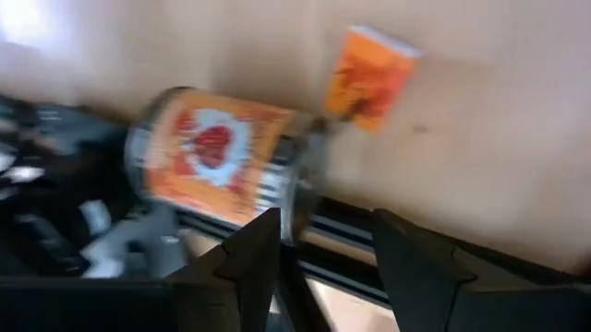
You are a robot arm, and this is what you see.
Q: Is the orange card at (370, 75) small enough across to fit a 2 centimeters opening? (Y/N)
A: N.
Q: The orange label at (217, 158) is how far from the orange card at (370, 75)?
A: Approximately 9.2 centimeters.
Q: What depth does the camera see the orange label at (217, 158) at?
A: Approximately 14.5 centimeters.
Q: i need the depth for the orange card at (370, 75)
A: Approximately 16.2 centimeters.
